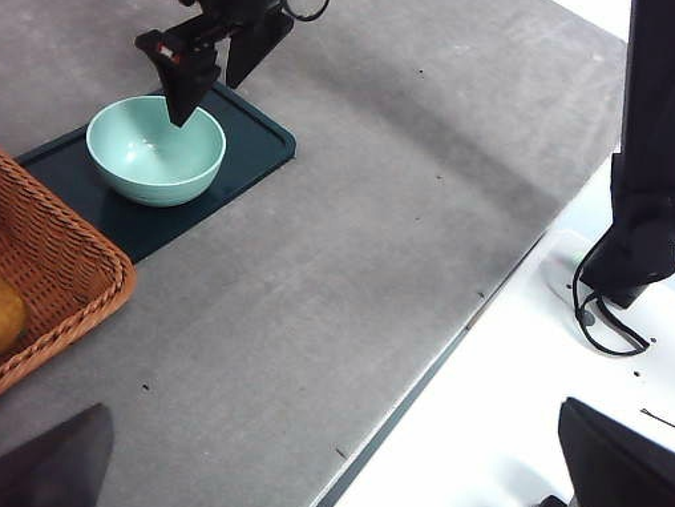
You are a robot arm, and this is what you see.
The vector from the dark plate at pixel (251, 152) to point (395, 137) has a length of 176mm.
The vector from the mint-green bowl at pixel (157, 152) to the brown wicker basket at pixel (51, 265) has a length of 169mm.
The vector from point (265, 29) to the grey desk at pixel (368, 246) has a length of 223mm.
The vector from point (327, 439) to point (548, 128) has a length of 527mm.
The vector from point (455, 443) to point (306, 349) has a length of 145mm.
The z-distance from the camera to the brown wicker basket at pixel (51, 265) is 494mm.
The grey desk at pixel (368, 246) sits 601mm from the camera.
